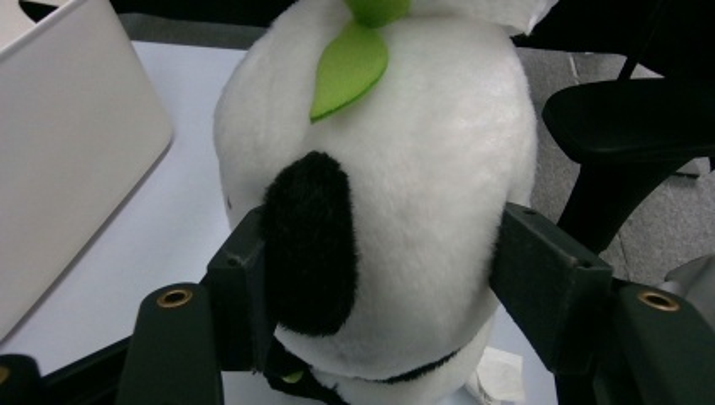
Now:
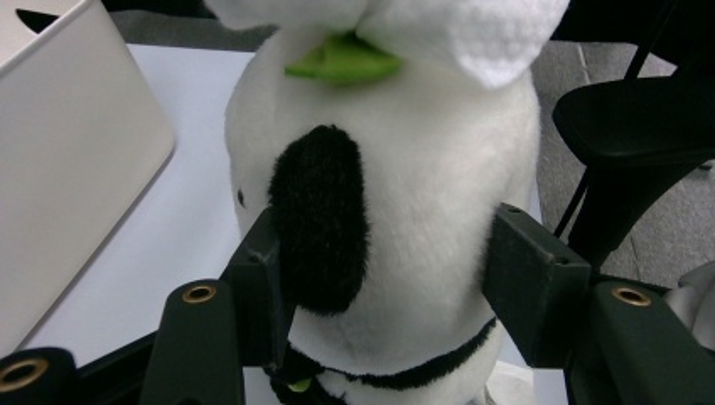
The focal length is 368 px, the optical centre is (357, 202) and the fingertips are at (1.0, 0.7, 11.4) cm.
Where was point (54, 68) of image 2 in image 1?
[54, 55]
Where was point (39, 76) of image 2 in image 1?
[39, 62]
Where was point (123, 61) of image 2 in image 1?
[125, 52]
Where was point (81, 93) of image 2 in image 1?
[81, 81]
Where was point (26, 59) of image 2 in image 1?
[25, 46]
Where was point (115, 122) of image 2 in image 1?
[115, 111]
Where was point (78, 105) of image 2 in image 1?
[77, 92]
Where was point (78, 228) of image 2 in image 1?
[73, 217]
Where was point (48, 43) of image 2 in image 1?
[47, 31]
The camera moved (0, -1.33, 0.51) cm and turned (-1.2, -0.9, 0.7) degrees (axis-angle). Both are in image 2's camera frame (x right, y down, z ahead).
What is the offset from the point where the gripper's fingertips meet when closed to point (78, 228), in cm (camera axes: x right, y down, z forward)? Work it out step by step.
Match in image 1: (73, 217)
Lens distortion: small, but the point shifts too little to triangulate reliably
Depth ≈ 26.8 cm
Right of the camera ≈ -20.6 cm
Down from the camera ≈ 1.9 cm
From the fingertips = (right, down, depth) - fingertips = (-20.6, 1.9, 26.8) - (1.0, 0.7, 11.4) = (-21.6, 1.2, 15.4) cm
Between the fingers? no
